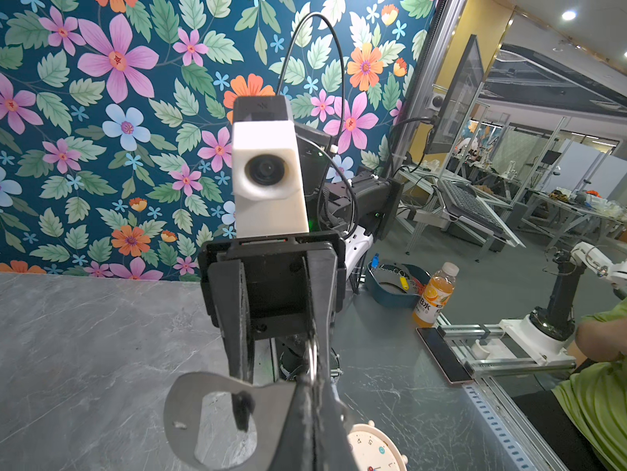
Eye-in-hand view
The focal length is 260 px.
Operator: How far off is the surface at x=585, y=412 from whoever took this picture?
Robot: roughly 70.1 cm
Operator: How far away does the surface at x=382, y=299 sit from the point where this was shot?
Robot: roughly 82.8 cm
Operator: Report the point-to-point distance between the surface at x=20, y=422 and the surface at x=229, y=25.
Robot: roughly 71.4 cm
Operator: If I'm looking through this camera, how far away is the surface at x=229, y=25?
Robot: roughly 52.7 cm
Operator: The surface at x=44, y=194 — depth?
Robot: roughly 59.6 cm
